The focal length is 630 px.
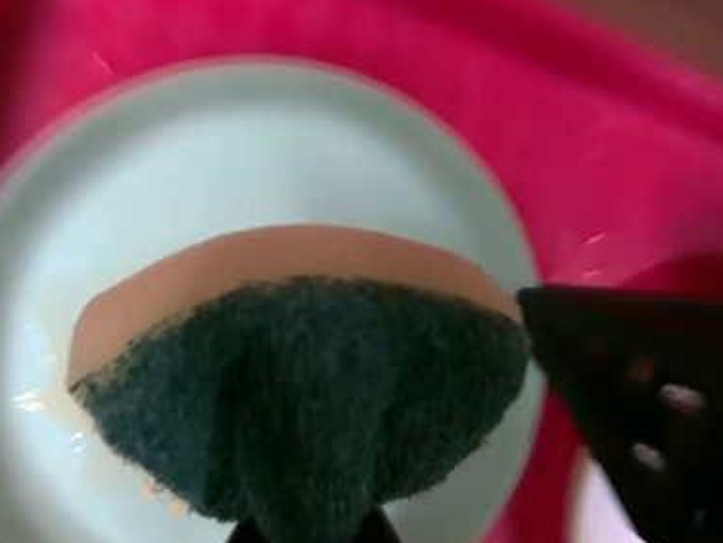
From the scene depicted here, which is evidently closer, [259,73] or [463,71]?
[259,73]

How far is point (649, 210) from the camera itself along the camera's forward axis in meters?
0.235

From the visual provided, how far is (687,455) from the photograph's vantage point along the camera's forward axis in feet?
0.498

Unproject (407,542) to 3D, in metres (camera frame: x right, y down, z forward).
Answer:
(0.015, 0.090, 0.205)

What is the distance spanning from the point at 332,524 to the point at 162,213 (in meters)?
0.122

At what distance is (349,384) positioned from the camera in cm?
7.8

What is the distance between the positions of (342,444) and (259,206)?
0.117 m

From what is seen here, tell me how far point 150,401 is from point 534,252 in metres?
0.170

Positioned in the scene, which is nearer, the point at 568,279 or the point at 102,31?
the point at 102,31

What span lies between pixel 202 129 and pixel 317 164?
35mm

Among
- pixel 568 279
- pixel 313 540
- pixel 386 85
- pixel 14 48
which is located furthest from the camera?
pixel 568 279

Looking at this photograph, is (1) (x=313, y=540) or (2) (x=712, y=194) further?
(2) (x=712, y=194)

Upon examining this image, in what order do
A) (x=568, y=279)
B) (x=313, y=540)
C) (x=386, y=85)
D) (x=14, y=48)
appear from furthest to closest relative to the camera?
(x=568, y=279) > (x=386, y=85) > (x=14, y=48) > (x=313, y=540)

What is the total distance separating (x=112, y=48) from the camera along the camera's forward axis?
0.550ft

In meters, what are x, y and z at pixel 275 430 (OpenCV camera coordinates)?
(-0.011, 0.020, 0.078)

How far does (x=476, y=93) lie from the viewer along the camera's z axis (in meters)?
0.206

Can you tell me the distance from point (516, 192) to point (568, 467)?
106mm

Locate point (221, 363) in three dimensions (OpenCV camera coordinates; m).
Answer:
(-0.018, 0.012, 0.076)

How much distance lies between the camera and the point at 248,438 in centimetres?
7.8

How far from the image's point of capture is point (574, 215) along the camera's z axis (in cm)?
22.5

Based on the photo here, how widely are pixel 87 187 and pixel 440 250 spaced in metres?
0.108

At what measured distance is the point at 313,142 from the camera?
18.5 centimetres

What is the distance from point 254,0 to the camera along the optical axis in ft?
0.588
